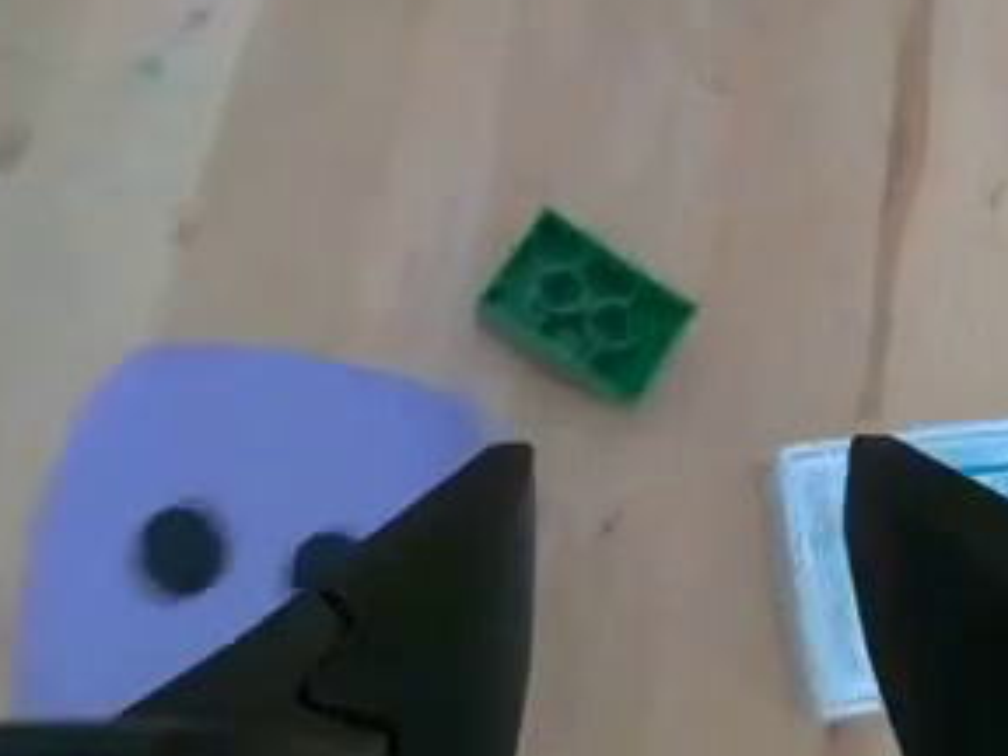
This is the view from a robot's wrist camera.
Q: If the image were rotated by 180 degrees, would the small green brick located at <586, 302> lie to the left or right of the purple die located at <208, 565>?
A: Left
Q: A list of the two items meant to run from right to left was accidentally written left to right. Which item heads that mistaken list, the small green brick located at <586, 302> or the purple die located at <208, 565>?
A: The purple die
Q: Using top-left origin pixel coordinates, which of the purple die located at <208, 565> or the small green brick located at <586, 302> has the minimum vertical coordinate?
A: The small green brick
